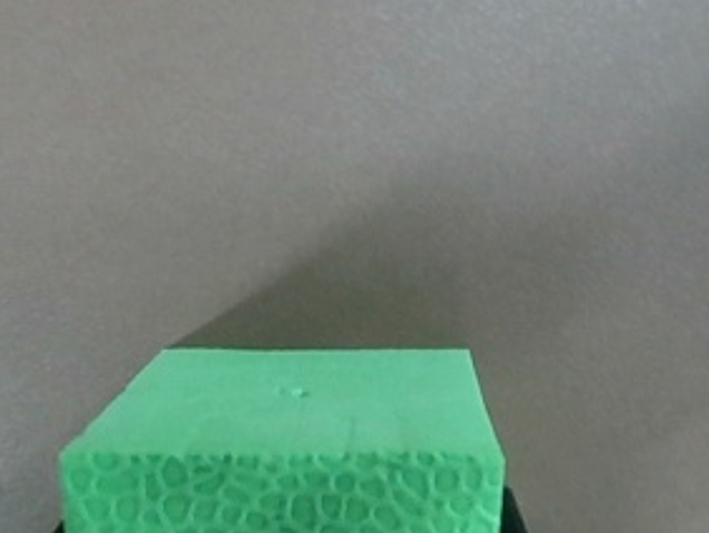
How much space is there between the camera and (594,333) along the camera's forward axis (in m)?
0.188

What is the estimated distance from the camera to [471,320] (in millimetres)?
188

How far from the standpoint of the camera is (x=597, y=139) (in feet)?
0.598

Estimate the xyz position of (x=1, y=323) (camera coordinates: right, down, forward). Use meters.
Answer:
(-0.069, 0.011, 0.191)

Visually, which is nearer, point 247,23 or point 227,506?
point 227,506

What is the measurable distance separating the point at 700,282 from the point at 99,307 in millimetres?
115

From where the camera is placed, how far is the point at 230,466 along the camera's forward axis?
13.2cm

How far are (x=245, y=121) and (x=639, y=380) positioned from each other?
0.296 ft

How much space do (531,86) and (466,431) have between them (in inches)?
2.82

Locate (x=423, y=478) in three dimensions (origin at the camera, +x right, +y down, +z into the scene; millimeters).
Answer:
(9, 28, 132)

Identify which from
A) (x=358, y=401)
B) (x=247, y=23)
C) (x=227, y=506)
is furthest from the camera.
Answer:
(x=247, y=23)

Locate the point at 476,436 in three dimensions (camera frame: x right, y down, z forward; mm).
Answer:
(17, 24, 139)

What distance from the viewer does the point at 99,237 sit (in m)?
0.188

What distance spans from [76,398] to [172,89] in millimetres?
63

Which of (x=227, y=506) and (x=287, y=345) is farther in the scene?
(x=287, y=345)

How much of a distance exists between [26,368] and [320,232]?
63 mm

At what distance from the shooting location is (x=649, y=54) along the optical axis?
0.590 feet

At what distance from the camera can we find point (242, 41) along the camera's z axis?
0.597 feet

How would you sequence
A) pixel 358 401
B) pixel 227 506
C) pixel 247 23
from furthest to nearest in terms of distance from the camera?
pixel 247 23, pixel 358 401, pixel 227 506

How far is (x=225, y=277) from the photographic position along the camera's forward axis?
0.618 ft

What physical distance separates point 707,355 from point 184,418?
0.332 feet

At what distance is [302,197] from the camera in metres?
0.186
